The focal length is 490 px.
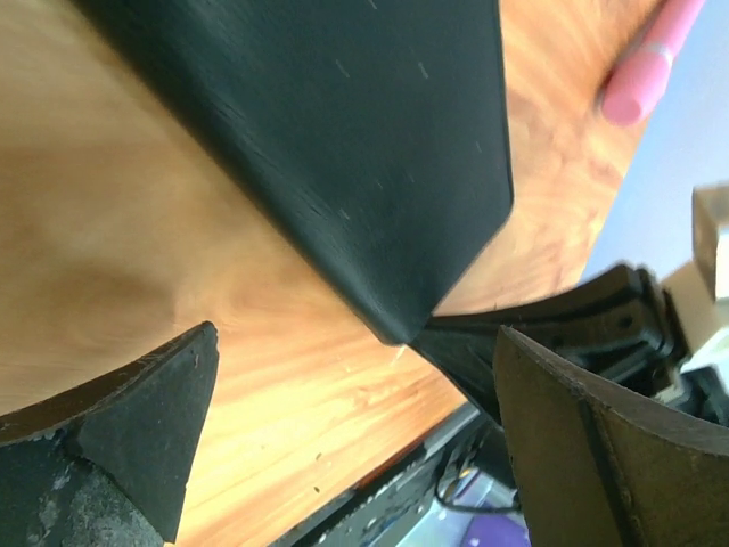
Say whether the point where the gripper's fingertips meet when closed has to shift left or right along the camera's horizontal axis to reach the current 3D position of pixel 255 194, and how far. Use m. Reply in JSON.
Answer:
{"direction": "left", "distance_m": 0.031}

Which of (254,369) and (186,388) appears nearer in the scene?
(186,388)

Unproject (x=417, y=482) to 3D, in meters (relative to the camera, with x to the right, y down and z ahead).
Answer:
(0.051, 0.200, 0.469)

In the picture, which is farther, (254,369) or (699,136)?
(699,136)

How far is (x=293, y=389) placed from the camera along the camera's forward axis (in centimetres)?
22.7

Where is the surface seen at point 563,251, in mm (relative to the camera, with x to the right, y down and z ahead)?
(233, -26, 579)

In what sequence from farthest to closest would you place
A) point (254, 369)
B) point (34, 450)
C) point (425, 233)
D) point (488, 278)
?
point (488, 278)
point (425, 233)
point (254, 369)
point (34, 450)

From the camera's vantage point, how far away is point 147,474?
9.7 cm

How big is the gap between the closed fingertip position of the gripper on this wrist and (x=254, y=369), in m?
0.067

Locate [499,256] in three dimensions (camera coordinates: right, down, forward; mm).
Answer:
(108, -13, 395)

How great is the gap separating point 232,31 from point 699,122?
765 millimetres

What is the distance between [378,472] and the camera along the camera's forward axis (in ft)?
1.299

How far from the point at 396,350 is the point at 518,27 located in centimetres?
19.3

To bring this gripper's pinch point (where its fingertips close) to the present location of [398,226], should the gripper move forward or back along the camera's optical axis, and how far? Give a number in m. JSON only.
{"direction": "forward", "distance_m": 0.065}

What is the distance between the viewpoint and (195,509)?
0.667 feet

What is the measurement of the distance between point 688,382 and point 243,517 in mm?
217

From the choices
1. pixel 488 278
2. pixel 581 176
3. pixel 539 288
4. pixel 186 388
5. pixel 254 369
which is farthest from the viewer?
pixel 539 288

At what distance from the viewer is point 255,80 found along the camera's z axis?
131 mm

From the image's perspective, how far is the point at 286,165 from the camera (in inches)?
5.97

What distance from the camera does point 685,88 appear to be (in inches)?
27.09

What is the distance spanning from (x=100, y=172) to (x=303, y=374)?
5.42 inches

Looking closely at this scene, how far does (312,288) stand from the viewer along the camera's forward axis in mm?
208

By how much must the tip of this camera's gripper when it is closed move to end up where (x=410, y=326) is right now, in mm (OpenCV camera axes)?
(28, 9, 112)

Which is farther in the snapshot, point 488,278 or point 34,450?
point 488,278

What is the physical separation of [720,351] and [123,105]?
24.5 cm

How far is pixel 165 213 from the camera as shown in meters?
0.137

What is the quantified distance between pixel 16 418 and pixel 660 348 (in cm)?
23.2
